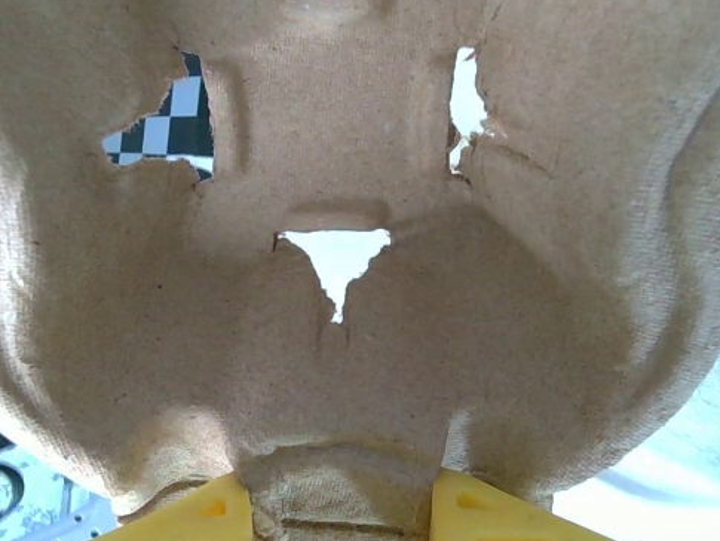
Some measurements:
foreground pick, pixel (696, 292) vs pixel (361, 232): pixel (696, 292)
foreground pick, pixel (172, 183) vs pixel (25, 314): pixel (25, 314)
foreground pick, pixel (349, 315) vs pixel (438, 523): pixel (438, 523)
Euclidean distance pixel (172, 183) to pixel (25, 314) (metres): 0.034
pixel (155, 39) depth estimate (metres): 0.089
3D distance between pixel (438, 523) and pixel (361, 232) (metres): 0.057
